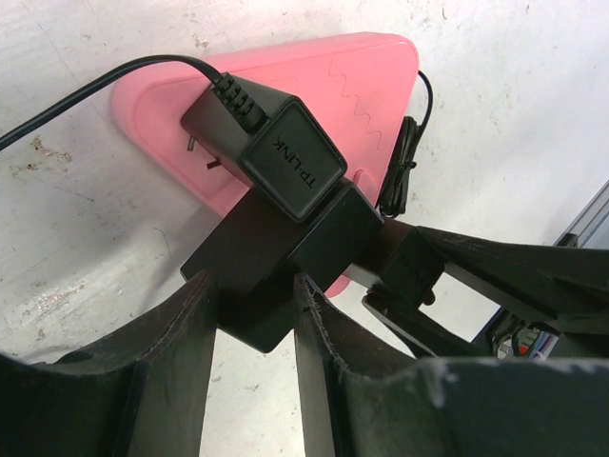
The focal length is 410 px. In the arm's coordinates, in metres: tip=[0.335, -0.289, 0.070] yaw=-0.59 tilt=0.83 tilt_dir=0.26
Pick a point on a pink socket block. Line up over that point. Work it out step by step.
Pink socket block: at (349, 71)
Where the gripper would land: (253, 280)
Error right in the image ~ 0.061 m
Error up in the image ~ 0.074 m
Image right, in the arm's axes = (cos(yaw), sin(yaw)) = (cos(-0.59), sin(-0.59)) = (0.831, -0.556)
Image up, in the arm's axes = (-sin(yaw), cos(yaw)) = (0.556, 0.831)
Move = error right * image right + error up * image up = 0.061 * (0.831, -0.556) + 0.074 * (0.556, 0.831) = (0.092, 0.028) m
Target = tip + move = (0.335, -0.289) + (0.092, 0.028) = (0.427, -0.261) m
Length of the move = sqrt(0.092**2 + 0.028**2) = 0.096 m
Already lined up (within 0.02 m)? 0.096 >= 0.02, so no
